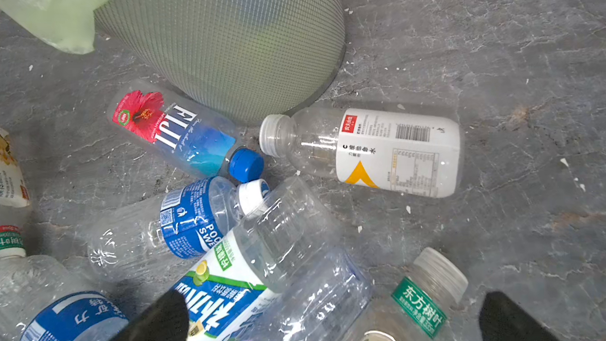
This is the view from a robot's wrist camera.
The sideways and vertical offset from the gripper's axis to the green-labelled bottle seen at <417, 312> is 58 mm to the right and 128 mm down.
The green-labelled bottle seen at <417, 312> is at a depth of 228 mm.
